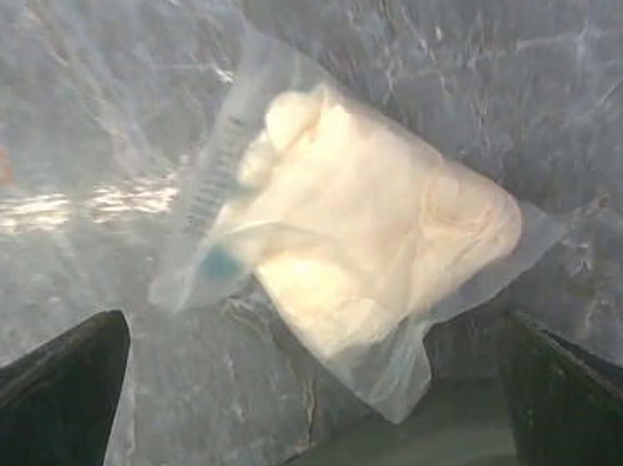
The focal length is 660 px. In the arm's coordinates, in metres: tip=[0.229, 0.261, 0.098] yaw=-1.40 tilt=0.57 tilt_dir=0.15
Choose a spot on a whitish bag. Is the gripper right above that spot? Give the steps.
Whitish bag: at (371, 238)
Spot straight below the gripper: (307, 235)
Offset right in the picture: about 0.021 m
Offset up in the picture: about -0.001 m
Picture right, in the arm's axes = (cos(yaw), sin(yaw)) = (cos(-1.40), sin(-1.40)) = (0.170, -0.985)
Picture up, in the arm's axes = (-sin(yaw), cos(yaw)) = (0.985, 0.170)
Move = offset right * picture right + offset up * picture up = 0.021 * (0.170, -0.985) + (-0.001) * (0.985, 0.170) = (0.003, -0.021) m
New position = tip + move = (0.229, 0.261) + (0.003, -0.021) = (0.232, 0.240) m
Length of the move = sqrt(0.003^2 + (-0.021)^2) = 0.021 m
Lined up (within 0.02 m)? 0.021 >= 0.02, so no
